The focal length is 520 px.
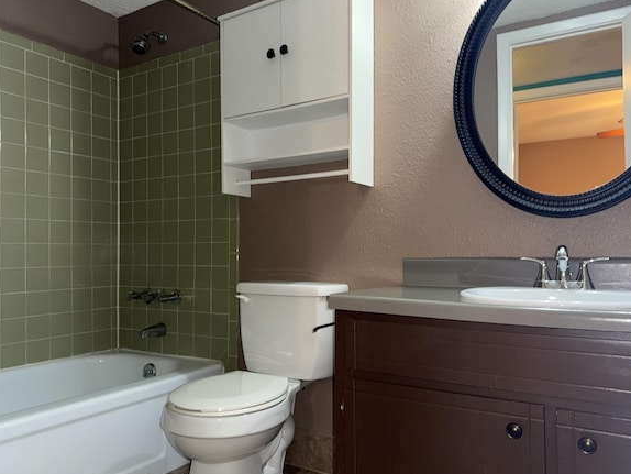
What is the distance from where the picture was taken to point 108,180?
9.42 ft

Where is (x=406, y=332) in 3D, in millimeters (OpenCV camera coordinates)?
(248, 261, 1410)

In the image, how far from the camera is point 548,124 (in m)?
1.73

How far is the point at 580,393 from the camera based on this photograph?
3.89 feet

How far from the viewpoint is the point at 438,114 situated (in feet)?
6.38

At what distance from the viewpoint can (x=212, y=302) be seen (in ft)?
8.38

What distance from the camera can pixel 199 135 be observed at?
2621mm

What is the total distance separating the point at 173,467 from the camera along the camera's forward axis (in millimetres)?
2252

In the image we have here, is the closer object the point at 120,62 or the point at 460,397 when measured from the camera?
the point at 460,397

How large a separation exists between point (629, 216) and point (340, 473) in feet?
3.90

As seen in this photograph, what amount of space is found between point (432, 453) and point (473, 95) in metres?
1.22

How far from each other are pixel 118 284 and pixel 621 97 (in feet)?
8.30

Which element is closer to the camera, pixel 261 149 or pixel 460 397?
pixel 460 397

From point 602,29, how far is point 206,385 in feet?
5.78

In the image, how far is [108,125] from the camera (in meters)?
2.88

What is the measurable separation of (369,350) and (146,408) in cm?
114

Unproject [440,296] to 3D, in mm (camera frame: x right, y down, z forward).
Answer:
(376, 179, 1559)

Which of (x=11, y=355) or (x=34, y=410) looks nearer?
(x=34, y=410)

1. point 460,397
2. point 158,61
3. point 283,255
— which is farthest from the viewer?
point 158,61

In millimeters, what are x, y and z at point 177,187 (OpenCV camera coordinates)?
(-718, -257, 2691)

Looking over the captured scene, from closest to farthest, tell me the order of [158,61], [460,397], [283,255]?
[460,397], [283,255], [158,61]

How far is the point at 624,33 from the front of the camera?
1634 millimetres

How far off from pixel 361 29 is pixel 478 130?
1.98 ft
